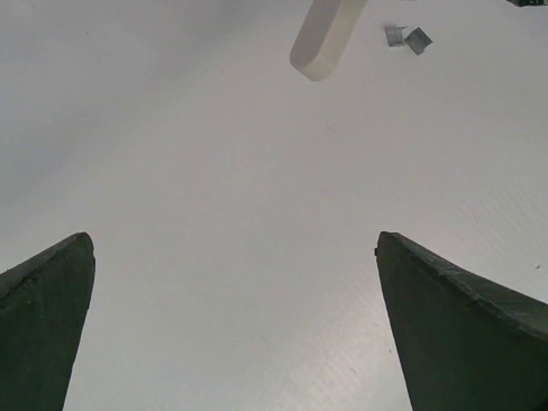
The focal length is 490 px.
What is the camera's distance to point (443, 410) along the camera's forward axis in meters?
0.107

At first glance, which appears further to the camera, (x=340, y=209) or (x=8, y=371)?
(x=340, y=209)

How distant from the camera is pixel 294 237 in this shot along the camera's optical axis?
322mm

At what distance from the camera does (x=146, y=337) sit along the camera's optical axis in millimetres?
283

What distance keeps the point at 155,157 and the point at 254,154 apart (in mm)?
65

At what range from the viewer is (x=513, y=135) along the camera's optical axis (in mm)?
396

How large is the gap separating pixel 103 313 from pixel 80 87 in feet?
0.453

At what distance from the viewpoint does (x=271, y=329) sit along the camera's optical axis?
0.308 meters

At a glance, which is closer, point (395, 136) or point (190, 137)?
point (190, 137)

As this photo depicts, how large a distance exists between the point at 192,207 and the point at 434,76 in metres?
0.215

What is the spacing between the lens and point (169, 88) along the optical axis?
12.10 inches

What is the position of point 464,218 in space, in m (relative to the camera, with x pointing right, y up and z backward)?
(0.140, -0.009, -0.369)

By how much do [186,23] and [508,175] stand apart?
270 mm

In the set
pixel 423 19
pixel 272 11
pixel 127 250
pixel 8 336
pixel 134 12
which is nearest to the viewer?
pixel 8 336

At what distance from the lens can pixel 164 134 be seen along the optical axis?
303mm

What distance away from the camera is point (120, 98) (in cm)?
29.6

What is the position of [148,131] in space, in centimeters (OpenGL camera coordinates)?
(-7.9, 4.6, -29.9)

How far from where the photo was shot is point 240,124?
0.321 metres

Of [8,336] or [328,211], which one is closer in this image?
[8,336]

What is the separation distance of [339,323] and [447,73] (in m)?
0.211

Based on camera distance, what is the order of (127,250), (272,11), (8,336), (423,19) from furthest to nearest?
1. (423,19)
2. (272,11)
3. (127,250)
4. (8,336)

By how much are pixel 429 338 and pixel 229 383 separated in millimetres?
207

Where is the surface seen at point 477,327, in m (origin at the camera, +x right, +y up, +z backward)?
(0.037, -0.022, -0.091)
